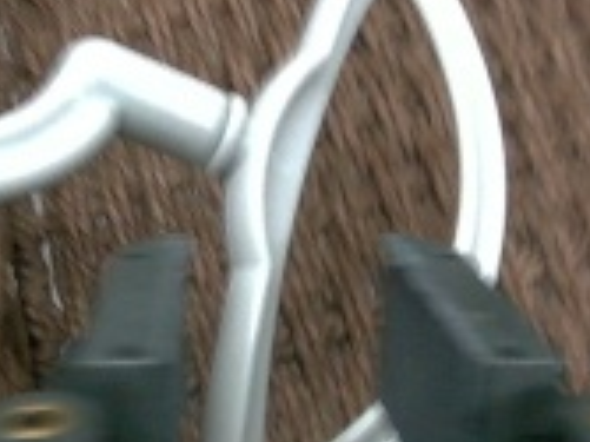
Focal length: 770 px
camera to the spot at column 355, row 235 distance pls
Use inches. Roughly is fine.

8

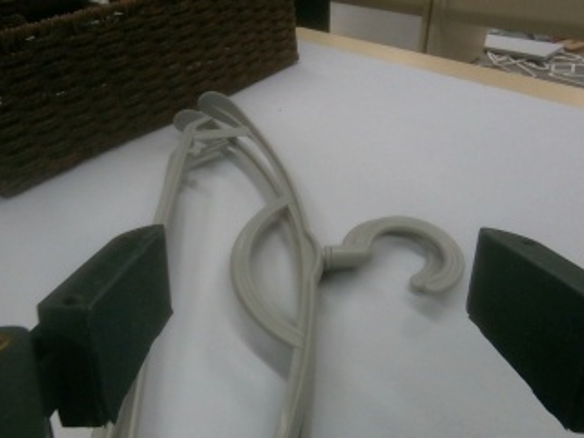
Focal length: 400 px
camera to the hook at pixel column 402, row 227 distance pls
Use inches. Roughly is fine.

11

